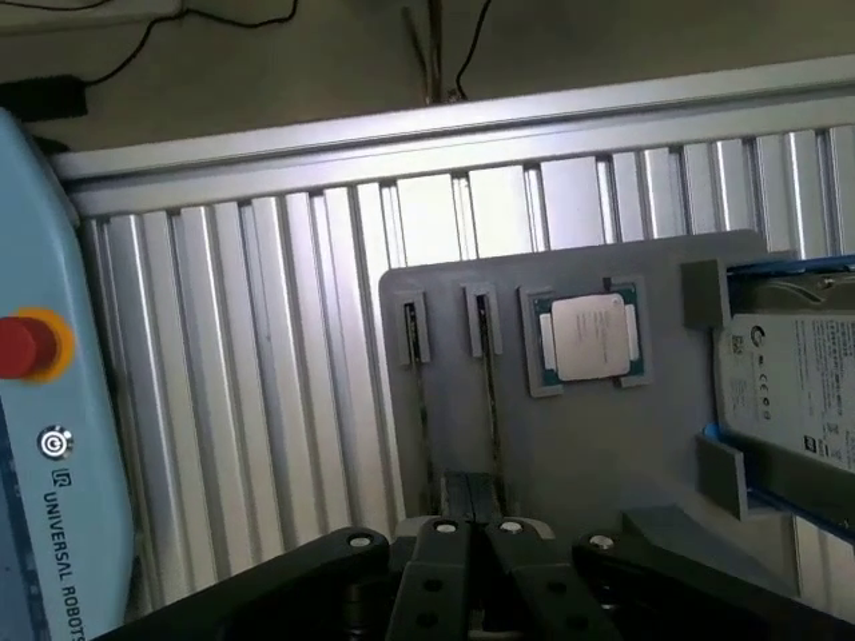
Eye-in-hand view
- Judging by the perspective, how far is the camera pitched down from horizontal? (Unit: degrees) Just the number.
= 89
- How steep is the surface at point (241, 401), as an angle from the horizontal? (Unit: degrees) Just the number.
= 0
